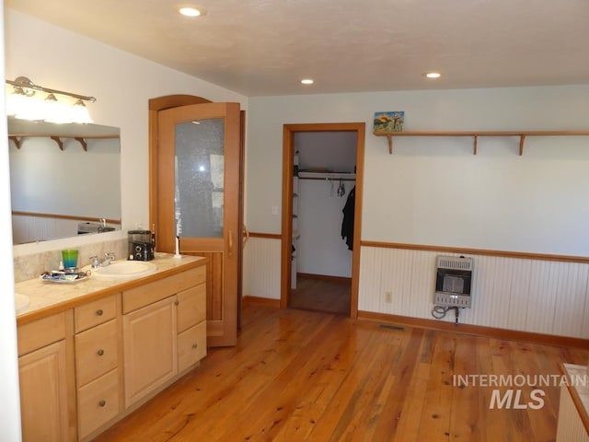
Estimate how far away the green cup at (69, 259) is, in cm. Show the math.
Opposite edges: (70, 249), (70, 269)
Physical size ≈ 12.4 cm
Size in the image = 269 - 249 = 20 px
Focal length ≈ 440 px
Distance = focal length * physical size / size in the image = 440 * 12.4 / 20 = 272.8 cm
